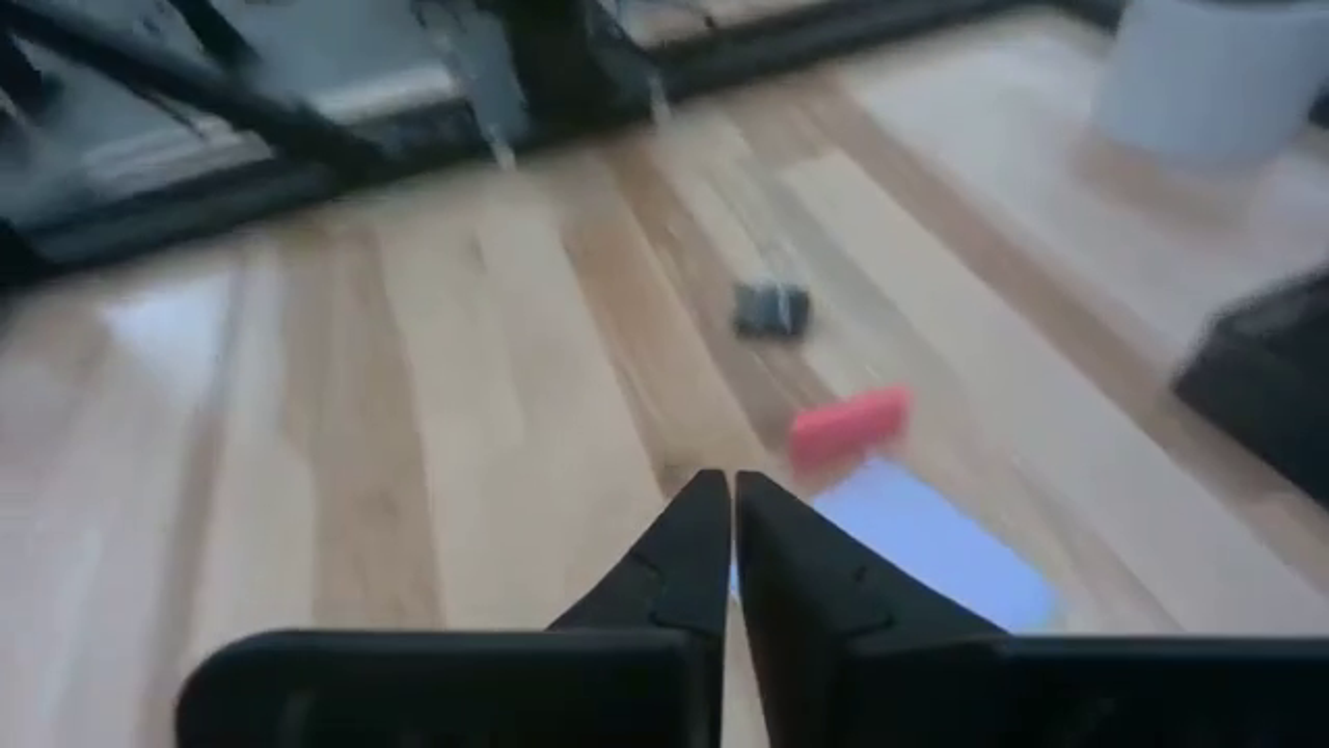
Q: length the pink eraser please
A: 47 mm end to end.
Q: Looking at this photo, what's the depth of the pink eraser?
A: Roughly 250 mm.
